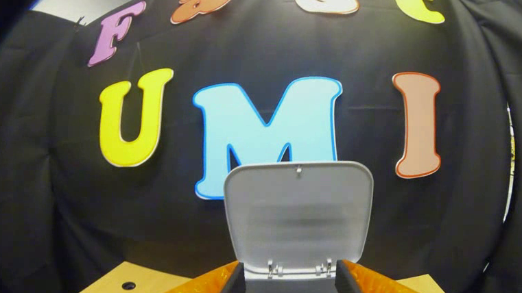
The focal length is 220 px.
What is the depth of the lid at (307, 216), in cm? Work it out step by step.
Actual size ≈ 19.0 cm
Edges: (227, 218), (370, 215)
Size in pixels = √((370 - 227)² + (218 - 215)²) = 143 px
Distance from the camera = focal length · actual size / size in pixels = 220 · 19.0 / 143 = 29.2 cm
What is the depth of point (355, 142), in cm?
45.8
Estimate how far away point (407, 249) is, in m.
0.544
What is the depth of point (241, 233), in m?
0.282
